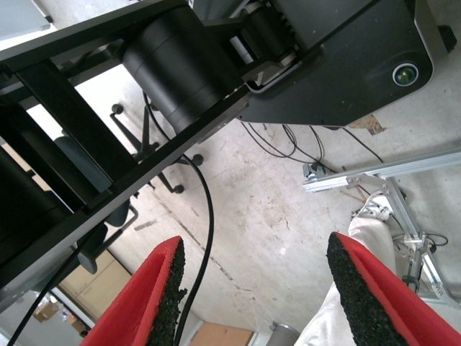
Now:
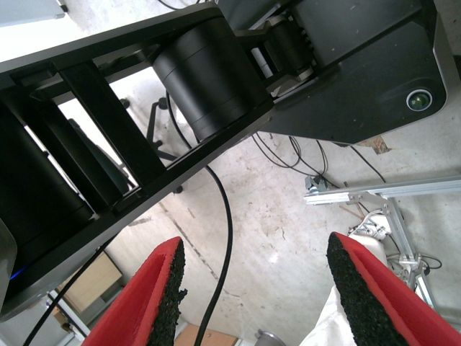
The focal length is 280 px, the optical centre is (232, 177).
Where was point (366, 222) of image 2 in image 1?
[368, 204]
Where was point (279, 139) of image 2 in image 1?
[273, 129]
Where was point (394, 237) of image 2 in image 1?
[397, 217]
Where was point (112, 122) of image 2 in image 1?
[75, 120]
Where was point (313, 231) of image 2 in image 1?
[316, 218]
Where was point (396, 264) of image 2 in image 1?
[401, 244]
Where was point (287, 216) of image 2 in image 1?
[289, 206]
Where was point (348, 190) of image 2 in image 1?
[346, 174]
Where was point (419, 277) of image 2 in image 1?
[425, 255]
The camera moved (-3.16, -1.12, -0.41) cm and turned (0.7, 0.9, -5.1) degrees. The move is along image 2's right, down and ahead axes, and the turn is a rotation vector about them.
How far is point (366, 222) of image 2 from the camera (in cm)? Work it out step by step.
Match in image 1: (368, 204)
Lens distortion: small
Without the rotation = (368, 204) rotated by (-0.7, -0.9, 5.1) degrees = (360, 219)
Parallax in x = 360 - 366 = -6 px, too small to triangulate
Depth by eye: about 121.9 cm
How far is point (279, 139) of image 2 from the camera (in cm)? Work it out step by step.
Match in image 1: (273, 129)
Lens distortion: small
Without the rotation = (273, 129) rotated by (-0.7, -0.9, 5.1) degrees = (272, 136)
Parallax in x = 272 - 279 = -7 px, too small to triangulate
Depth by eye: about 130.0 cm
